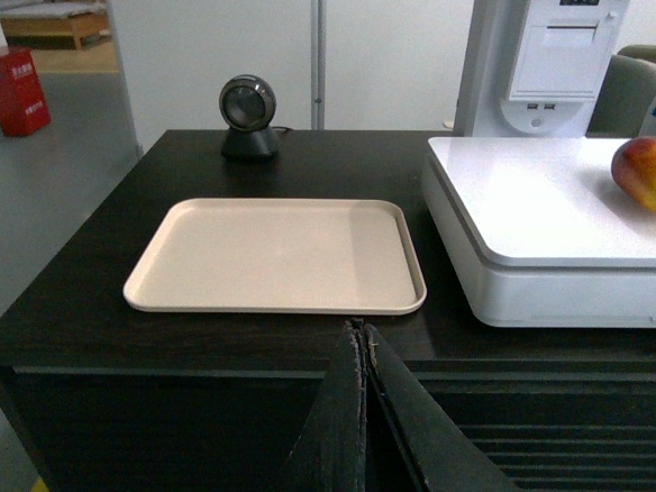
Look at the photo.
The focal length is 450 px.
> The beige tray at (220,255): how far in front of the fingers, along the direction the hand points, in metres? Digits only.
0.361
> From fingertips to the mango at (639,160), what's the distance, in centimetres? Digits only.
44.5
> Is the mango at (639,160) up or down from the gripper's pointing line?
down
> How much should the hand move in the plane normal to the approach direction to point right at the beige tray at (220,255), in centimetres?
12.0 left / 21.8 down
